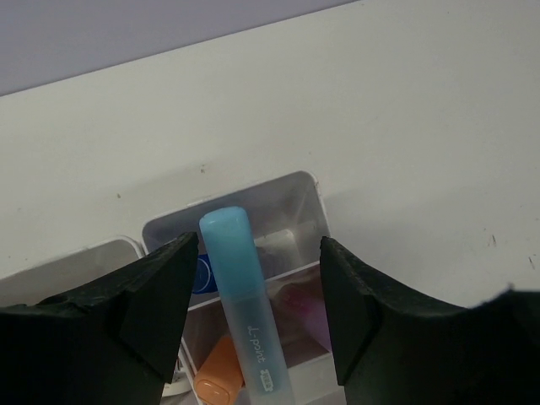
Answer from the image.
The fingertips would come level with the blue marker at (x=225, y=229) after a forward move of 1.1 centimeters.
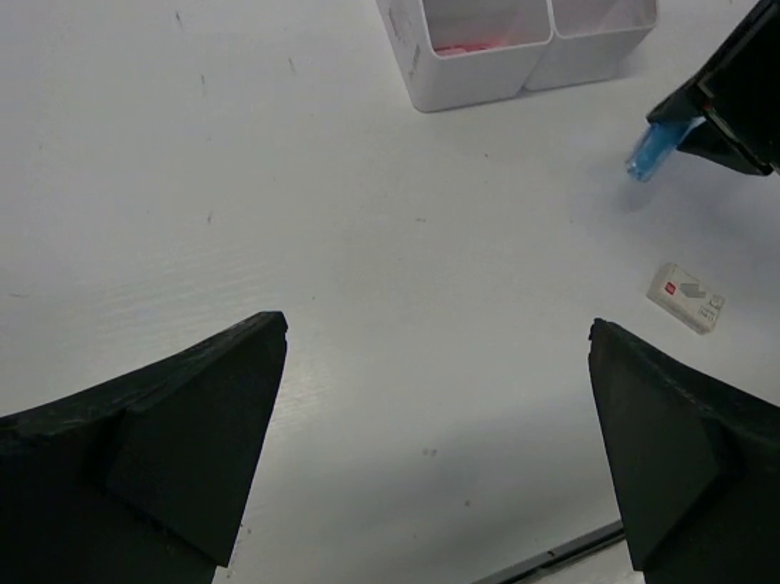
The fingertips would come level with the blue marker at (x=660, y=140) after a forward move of 22.0 centimeters.
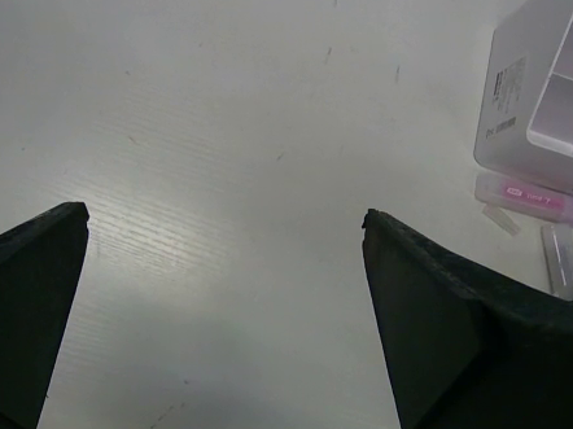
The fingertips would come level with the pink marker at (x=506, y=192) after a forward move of 16.7 centimeters.
